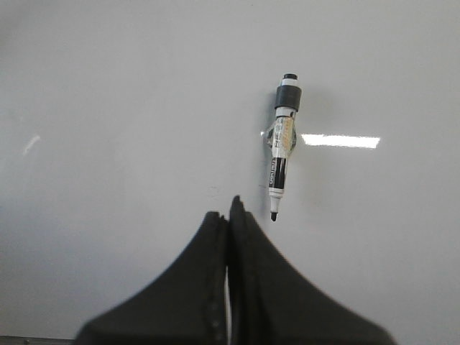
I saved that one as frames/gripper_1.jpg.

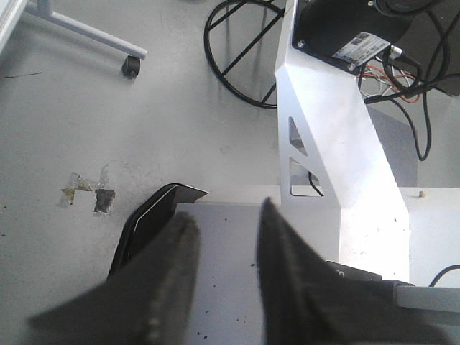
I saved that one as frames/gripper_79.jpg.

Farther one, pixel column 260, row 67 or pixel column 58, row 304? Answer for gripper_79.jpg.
Between pixel column 58, row 304 and pixel column 260, row 67, the one that lies farther from the camera is pixel column 260, row 67.

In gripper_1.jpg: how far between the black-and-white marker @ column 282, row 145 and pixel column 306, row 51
The distance of the black-and-white marker @ column 282, row 145 from pixel column 306, row 51 is about 4.1 inches.

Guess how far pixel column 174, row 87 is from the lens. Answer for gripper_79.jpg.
Pixel column 174, row 87 sits 47.1 inches from the camera.

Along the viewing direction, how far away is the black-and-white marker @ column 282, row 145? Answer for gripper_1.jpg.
The black-and-white marker @ column 282, row 145 sits 12.9 inches from the camera.

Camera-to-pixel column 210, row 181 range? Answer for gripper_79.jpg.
Pixel column 210, row 181 lies at roughly 45.2 inches from the camera.

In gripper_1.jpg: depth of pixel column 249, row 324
The camera's distance to pixel column 249, row 324 comes out to 2.9 inches.

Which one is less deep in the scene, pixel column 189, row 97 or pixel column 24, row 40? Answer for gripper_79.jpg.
Looking at pixel column 189, row 97 and pixel column 24, row 40, what sits nearer the lens is pixel column 24, row 40.

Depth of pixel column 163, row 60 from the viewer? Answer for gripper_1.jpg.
The z-distance from the camera to pixel column 163, row 60 is 14.2 inches.

